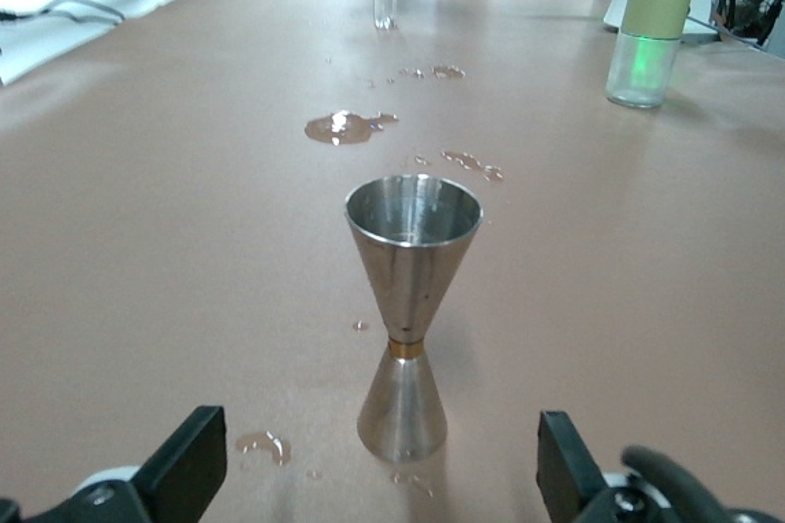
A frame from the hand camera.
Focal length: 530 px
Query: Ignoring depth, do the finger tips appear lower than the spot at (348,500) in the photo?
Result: no
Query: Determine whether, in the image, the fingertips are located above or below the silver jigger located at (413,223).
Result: below
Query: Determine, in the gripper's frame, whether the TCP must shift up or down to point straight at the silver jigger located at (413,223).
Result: up
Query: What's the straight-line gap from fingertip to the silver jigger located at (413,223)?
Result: 7.9 centimetres
